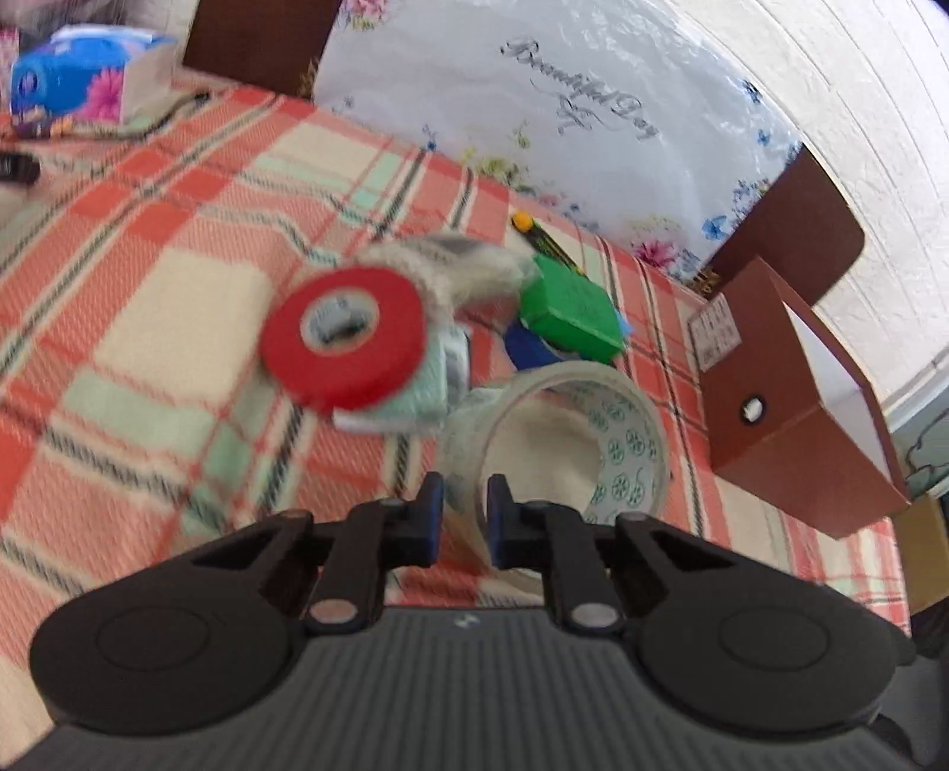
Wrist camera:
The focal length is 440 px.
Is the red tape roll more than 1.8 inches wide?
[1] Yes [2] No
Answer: 1
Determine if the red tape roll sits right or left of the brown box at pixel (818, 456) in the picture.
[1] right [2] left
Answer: 2
